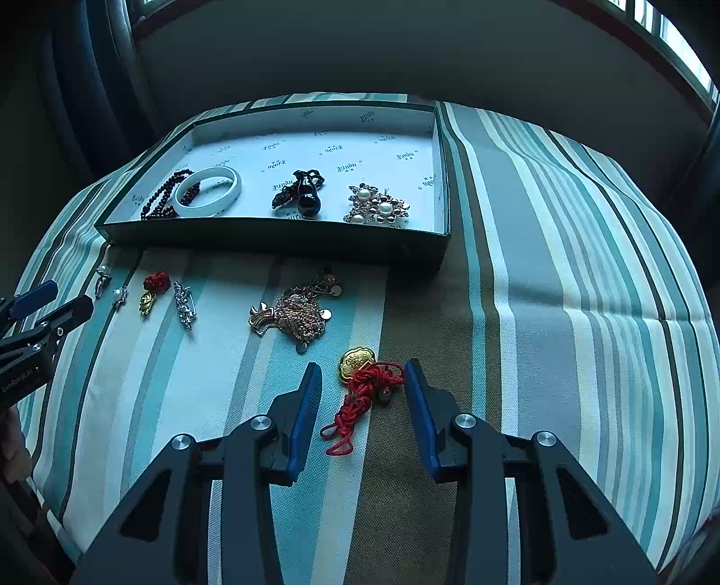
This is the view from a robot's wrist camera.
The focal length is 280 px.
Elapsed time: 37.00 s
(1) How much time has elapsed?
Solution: 37.00 seconds have elapsed.
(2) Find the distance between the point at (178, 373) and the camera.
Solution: 13.9 centimeters
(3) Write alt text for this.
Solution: Robot gripper over jewellery on a striped cloth.
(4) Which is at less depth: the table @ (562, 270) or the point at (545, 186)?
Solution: the table @ (562, 270)
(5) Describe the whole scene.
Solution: A striped cloth in teal, white, grey and brown covers a surface, with a shallow dark-edged box holding a white bangle, dark beads and other jewellery. Several small ornaments and a tangled chain lie in front of the box. Two dark jaws with blue tips are on either side of a red cord with a gold-coloured charm, and part of another device shows at the left edge.
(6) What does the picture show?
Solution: A gripper reaches toward a red knotted cord with a gold-coloured charm on a striped cloth, with other jewellery lying nearby and in a shallow box.
